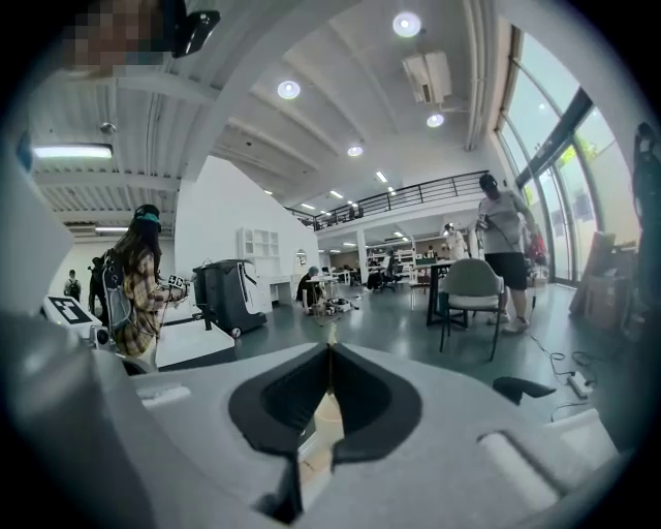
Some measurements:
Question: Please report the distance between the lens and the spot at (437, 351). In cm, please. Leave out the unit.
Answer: 111.7

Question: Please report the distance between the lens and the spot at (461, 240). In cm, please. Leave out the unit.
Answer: 308.6

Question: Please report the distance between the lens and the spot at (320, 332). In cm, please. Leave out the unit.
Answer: 194.4

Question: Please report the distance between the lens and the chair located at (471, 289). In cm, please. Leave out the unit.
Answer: 89.0

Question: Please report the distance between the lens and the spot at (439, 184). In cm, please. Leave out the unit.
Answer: 465.1

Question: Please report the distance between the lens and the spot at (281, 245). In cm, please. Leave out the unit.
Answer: 413.4

